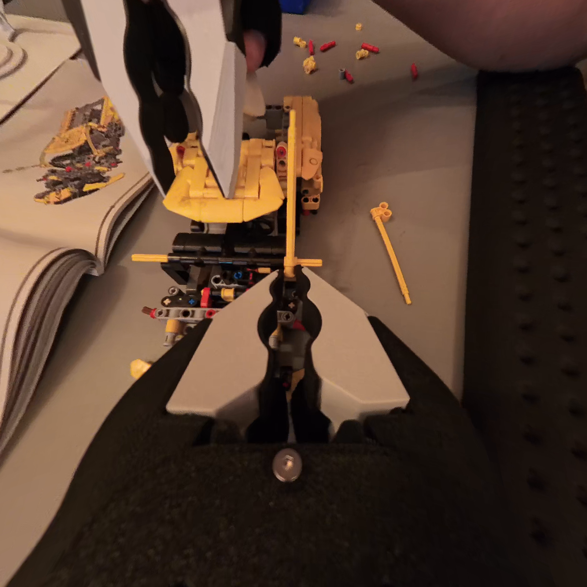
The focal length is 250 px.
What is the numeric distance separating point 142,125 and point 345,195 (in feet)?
0.523

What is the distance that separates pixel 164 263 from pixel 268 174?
8.5 centimetres

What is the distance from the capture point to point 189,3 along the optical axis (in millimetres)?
104

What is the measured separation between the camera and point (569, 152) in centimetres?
21.4

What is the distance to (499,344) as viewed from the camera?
0.511 feet

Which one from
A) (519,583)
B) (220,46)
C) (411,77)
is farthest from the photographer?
(411,77)

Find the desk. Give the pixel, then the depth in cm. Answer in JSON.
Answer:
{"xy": [397, 142], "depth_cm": 25.0}

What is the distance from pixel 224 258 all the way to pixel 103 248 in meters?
0.112

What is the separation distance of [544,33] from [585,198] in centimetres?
15.5

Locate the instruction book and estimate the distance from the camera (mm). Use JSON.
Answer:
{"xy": [48, 222], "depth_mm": 193}

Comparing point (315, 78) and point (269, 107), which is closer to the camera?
point (269, 107)

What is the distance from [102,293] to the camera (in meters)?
0.190

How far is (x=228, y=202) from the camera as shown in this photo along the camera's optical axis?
5.55 inches

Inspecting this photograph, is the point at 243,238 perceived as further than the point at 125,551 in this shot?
Yes

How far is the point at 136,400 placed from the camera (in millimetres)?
66

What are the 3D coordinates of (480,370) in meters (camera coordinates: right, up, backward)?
(0.118, -0.049, -0.155)

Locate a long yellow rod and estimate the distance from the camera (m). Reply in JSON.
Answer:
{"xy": [290, 190], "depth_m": 0.147}

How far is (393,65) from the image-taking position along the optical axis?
300mm

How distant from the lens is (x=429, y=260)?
0.199 metres

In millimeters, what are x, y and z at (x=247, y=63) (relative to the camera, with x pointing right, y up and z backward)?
(-24, 121, -130)
